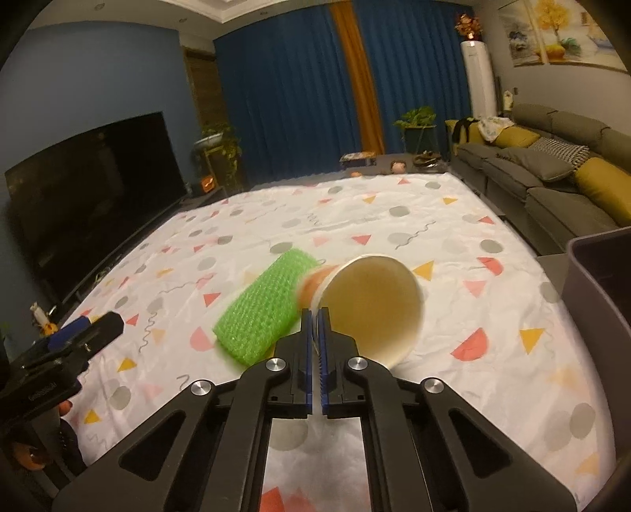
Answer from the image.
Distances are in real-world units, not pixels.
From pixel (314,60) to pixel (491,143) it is 7.3 feet.
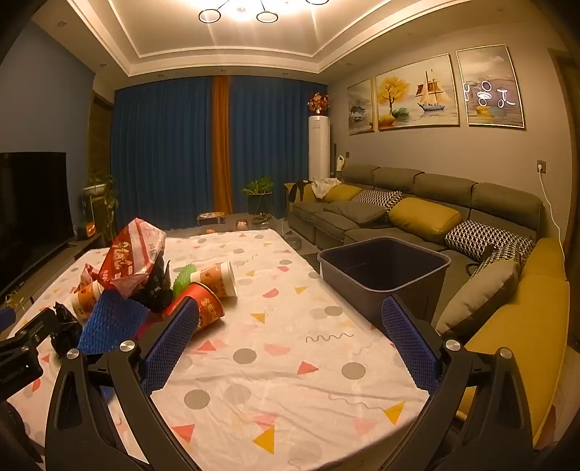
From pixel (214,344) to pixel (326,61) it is 11.7 feet.
